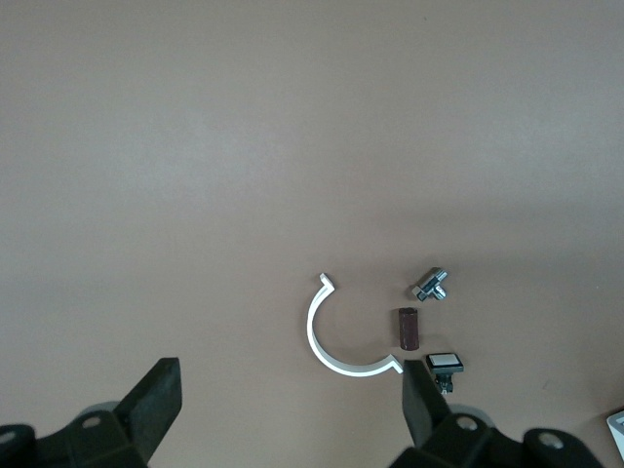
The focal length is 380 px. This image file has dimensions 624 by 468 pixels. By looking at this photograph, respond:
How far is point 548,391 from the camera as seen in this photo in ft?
2.03

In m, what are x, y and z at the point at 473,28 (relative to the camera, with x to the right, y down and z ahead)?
(0.228, -0.301, 0.539)

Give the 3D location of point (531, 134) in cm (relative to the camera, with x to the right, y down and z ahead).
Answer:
(32.3, -15.5, 55.9)

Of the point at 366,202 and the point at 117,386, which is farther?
the point at 117,386

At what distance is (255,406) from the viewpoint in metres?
0.63

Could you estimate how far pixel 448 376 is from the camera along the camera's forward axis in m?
0.60

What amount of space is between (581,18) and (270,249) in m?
0.56

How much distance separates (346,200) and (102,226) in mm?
384

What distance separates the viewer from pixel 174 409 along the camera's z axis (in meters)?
0.15

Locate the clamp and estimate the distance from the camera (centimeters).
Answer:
[312,339], 59.3 centimeters

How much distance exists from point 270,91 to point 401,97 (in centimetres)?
19.3

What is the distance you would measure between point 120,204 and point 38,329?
0.26 meters

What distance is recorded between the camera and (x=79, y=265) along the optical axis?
60.1 centimetres

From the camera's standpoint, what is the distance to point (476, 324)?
60.4cm

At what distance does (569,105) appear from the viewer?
0.55m

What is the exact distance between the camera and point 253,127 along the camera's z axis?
564 mm

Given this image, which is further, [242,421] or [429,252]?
[242,421]
